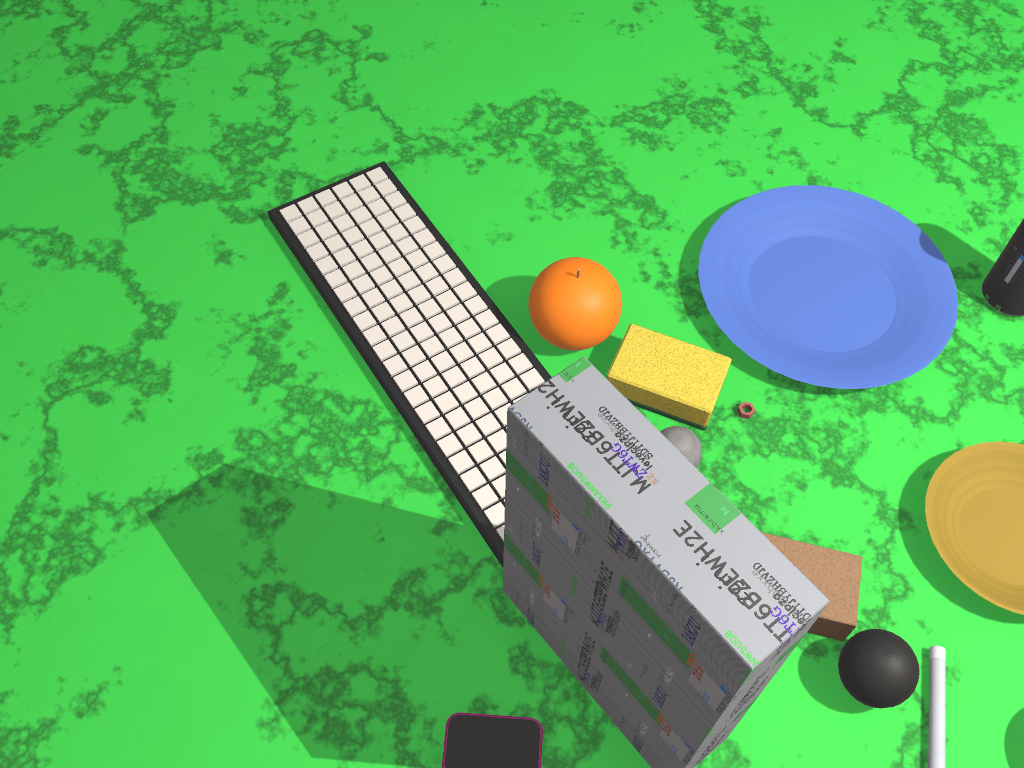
(1) In this photo, does the plate @ 828,287 lie less than 130 cm from the point the shot was taken from? (yes/no)
Solution: yes
(2) In this photo, does the sponge @ 668,376 lie less than 60 cm from the point the shot was taken from? (yes/no)
Solution: no
(3) In this photo, does the keyboard @ 418,329 lie less than 40 cm from the point the shot was taken from? (yes/no)
Solution: no
(4) In this photo, does the surface at 474,303 lie less than 190 cm from the point the shot was taken from? (yes/no)
Solution: yes
(5) In this photo, does the box @ 642,570 lie less than 100 cm from the point the shot was taken from? (yes/no)
Solution: yes
